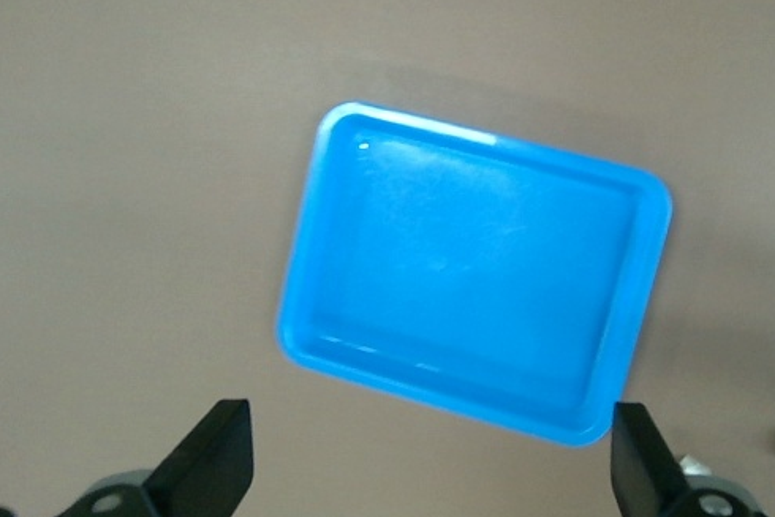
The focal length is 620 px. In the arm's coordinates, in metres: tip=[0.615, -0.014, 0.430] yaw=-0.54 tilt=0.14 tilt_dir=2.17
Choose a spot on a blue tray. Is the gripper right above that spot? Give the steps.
Blue tray: at (470, 277)
Where the gripper would land: (519, 257)
Gap right in the image ~ -0.049 m
Gap up in the image ~ -0.020 m
Image right, in the arm's axes = (cos(yaw), sin(yaw)) = (cos(-0.54), sin(-0.54)) = (0.858, -0.514)
Image up, in the arm's axes = (-sin(yaw), cos(yaw)) = (0.514, 0.858)
Move = gap right * image right + gap up * image up = -0.049 * (0.858, -0.514) + (-0.020) * (0.514, 0.858) = (-0.052, 0.008) m
Goal = tip + move = (0.615, -0.014) + (-0.052, 0.008) = (0.563, -0.006) m
Distance to move = sqrt((-0.052)**2 + 0.008**2) = 0.053 m
Lined up (within 0.02 m)? 0.053 >= 0.02, so no
